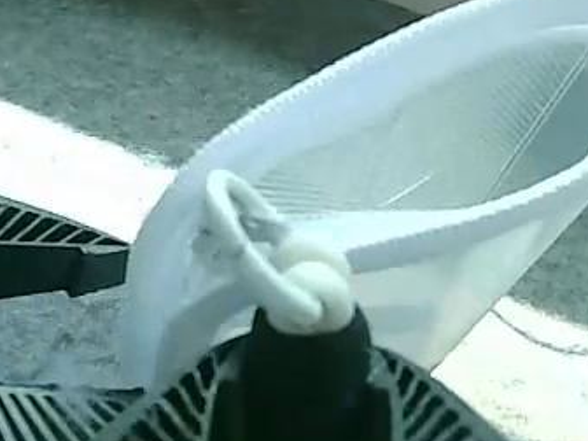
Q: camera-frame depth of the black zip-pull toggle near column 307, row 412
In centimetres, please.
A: 11.6 cm
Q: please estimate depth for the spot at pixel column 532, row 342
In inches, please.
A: 14.0 in
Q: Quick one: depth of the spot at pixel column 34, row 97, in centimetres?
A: 43.2 cm
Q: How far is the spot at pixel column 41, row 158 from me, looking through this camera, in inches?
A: 15.9 in
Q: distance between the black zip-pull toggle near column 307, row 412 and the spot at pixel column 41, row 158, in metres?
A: 0.321 m
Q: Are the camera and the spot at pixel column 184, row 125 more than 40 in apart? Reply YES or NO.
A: NO
